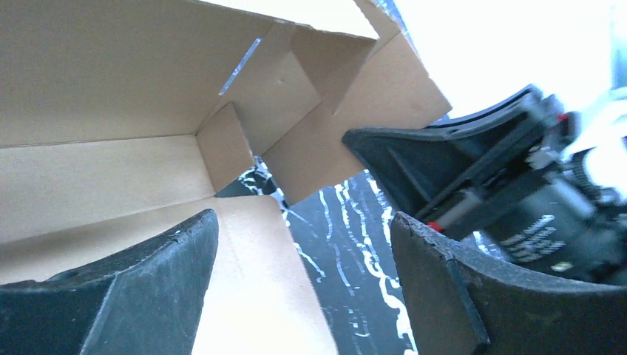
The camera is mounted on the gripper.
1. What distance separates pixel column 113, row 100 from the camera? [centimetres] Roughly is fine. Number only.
20
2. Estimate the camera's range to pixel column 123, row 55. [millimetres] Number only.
165
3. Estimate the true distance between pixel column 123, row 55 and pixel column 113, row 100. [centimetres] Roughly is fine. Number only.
4
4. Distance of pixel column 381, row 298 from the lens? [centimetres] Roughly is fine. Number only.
34
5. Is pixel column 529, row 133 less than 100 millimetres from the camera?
no
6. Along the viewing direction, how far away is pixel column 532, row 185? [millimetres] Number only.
152
